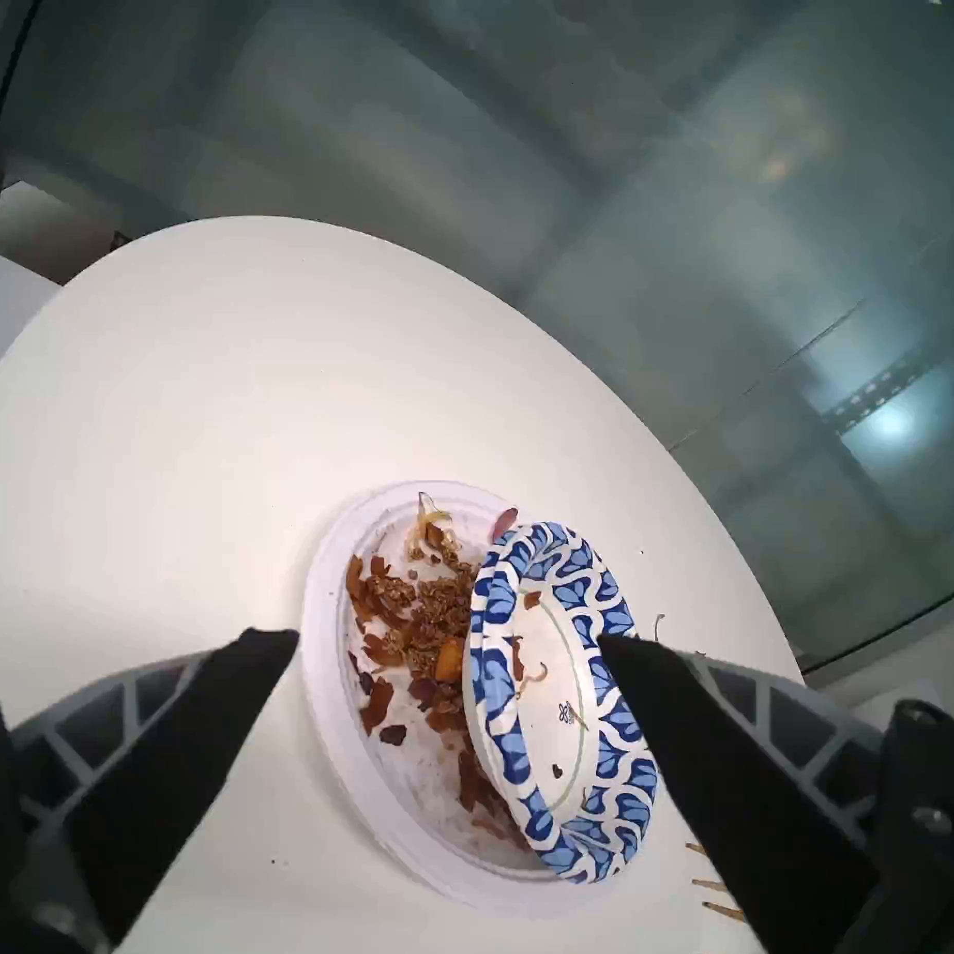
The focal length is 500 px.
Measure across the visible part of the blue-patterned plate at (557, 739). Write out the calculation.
True span: about 16.4 cm
Opposite edges: (527, 525), (583, 882)
Apparent span = sqrt((583 - 527)^2 + (882 - 525)^2) = 361 px
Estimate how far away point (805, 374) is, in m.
0.898
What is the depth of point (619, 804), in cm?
26.3
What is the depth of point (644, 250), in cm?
78.4
